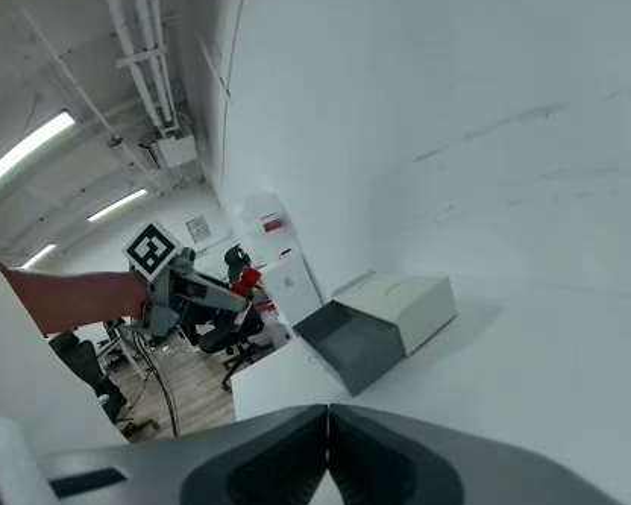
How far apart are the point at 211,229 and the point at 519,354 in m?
4.556

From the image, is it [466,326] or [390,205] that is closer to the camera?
[466,326]

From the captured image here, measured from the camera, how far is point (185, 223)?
13.211ft

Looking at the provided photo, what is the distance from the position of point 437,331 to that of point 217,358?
2406mm

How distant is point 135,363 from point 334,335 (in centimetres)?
342.5

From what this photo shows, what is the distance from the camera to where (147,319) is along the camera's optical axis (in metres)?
0.277

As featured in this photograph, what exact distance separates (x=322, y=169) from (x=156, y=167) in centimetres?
316.8

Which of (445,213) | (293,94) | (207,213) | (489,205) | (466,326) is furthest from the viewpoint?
(207,213)

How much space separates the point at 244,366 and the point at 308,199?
151.1 centimetres

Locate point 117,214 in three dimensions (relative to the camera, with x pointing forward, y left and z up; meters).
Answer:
(3.579, 3.633, 0.832)

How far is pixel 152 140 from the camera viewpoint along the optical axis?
7.451 ft

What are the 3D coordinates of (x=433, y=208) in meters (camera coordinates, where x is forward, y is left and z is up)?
(0.447, -0.241, 0.097)

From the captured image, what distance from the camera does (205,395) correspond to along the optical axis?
153.7 centimetres

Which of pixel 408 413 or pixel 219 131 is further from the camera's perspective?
pixel 219 131

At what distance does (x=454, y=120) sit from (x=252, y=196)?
1108mm

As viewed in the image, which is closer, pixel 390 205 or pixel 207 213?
pixel 390 205

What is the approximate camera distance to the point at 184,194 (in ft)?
13.216

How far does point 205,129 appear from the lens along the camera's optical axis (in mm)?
2443

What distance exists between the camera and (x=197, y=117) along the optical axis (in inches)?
96.46

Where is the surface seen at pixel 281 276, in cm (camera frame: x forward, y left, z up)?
(128.4, 19.3, -13.4)

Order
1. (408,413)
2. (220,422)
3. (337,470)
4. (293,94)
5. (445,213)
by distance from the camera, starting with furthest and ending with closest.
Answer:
(220,422) → (293,94) → (445,213) → (408,413) → (337,470)

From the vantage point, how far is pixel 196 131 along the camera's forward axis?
2.719 m

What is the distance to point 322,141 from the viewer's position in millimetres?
708
